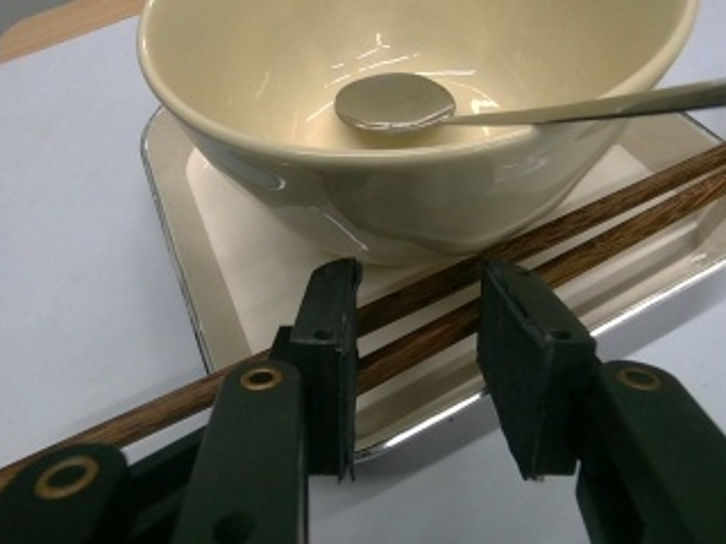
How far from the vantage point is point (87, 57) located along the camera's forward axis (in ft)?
0.782

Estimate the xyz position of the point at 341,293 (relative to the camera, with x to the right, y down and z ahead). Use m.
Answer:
(-0.004, 0.004, 0.086)

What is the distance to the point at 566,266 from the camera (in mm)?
107

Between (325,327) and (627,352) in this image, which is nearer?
(325,327)

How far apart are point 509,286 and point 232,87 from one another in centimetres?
9.9

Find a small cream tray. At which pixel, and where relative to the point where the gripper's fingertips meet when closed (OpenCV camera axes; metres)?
[169,205], offset (-0.073, -0.029, 0.044)

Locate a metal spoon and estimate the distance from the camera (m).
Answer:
(398, 103), 0.157 m

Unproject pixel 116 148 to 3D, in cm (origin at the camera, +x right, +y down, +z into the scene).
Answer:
(-9.9, -5.0, 19.8)

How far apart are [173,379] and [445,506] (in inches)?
3.17

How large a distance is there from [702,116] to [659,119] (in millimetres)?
32

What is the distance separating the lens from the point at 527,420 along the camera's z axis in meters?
0.072

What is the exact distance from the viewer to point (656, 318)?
129 millimetres

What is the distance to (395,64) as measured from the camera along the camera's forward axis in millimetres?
173

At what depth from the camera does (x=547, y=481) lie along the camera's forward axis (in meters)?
0.112

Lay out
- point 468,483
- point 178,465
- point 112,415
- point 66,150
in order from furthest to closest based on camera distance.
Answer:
point 66,150
point 112,415
point 468,483
point 178,465

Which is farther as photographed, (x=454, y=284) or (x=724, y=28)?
(x=724, y=28)

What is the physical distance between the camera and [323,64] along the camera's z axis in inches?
6.48

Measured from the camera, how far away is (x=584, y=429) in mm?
66

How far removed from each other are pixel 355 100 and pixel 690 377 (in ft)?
0.405
